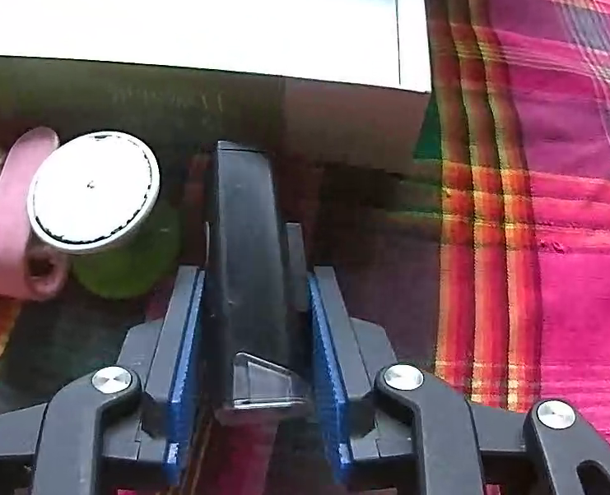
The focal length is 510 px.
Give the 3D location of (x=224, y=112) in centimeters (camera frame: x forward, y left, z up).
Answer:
(13.5, 2.2, 3.7)

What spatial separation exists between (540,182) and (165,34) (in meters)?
0.149

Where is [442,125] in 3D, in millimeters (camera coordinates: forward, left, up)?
(163, -47, 40)

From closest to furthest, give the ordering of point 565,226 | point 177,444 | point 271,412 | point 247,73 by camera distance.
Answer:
point 177,444 → point 271,412 → point 247,73 → point 565,226

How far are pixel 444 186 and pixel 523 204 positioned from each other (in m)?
0.027

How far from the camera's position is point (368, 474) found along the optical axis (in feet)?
0.238

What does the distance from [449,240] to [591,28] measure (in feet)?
0.489

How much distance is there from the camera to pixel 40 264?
11.8cm

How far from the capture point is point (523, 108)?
0.553 feet

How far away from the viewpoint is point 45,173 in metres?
0.112

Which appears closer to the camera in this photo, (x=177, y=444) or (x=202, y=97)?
(x=177, y=444)

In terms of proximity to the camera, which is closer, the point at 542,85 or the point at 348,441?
the point at 348,441

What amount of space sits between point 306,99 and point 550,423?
9.6 centimetres

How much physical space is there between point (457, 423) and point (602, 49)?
0.199 meters

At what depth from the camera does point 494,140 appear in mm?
161

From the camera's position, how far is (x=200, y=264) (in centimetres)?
13.7

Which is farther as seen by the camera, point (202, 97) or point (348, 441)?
point (202, 97)

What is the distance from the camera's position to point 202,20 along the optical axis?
0.185m

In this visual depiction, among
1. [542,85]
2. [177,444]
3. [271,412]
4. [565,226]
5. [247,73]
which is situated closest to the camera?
[177,444]

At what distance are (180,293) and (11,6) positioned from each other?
0.182m

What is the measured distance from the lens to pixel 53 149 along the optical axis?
0.123 meters

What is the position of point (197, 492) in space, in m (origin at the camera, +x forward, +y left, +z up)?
(0.109, 0.023, -0.059)

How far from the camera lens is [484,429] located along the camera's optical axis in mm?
77
